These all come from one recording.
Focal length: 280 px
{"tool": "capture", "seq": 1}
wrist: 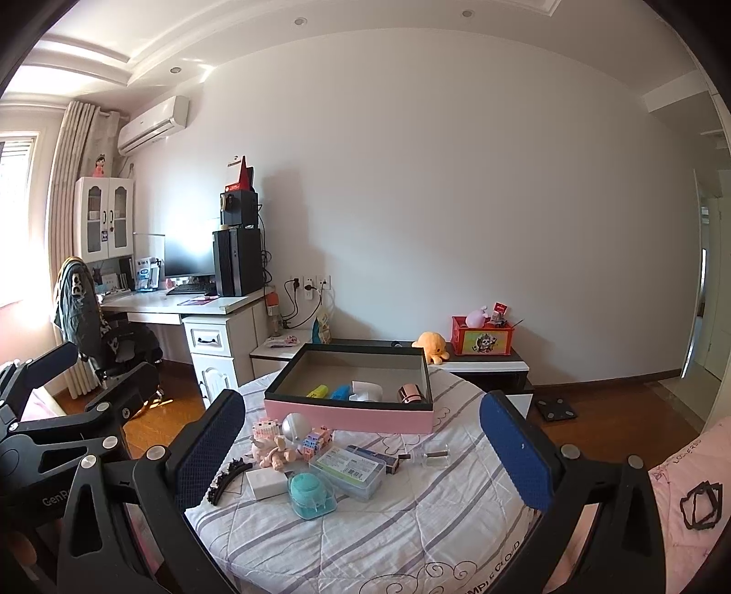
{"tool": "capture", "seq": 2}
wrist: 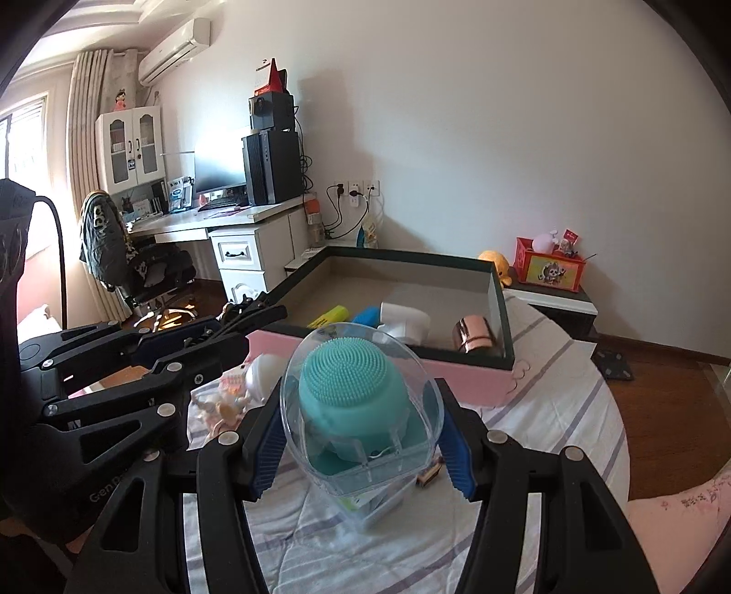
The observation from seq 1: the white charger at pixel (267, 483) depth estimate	288 mm
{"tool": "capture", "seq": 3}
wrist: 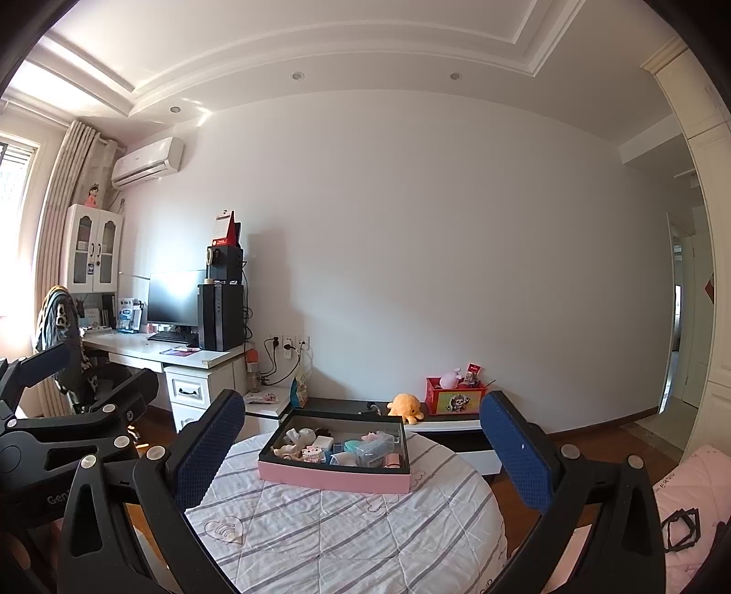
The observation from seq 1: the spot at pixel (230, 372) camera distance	1289 mm
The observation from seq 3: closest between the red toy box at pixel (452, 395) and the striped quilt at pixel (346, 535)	the striped quilt
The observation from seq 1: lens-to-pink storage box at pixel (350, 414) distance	423 mm
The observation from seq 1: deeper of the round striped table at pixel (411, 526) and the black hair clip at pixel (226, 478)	the black hair clip
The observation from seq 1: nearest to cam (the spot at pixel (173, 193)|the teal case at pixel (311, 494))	the teal case at pixel (311, 494)
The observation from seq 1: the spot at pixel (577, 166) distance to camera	1249 mm
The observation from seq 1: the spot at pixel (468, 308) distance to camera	1582 mm
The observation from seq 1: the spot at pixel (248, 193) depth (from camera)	1392 mm
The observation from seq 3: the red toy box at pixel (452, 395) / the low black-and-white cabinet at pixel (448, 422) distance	158 mm
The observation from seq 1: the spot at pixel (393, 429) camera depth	420 mm
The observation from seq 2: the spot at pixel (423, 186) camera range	1270 mm
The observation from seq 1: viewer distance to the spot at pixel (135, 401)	97 mm
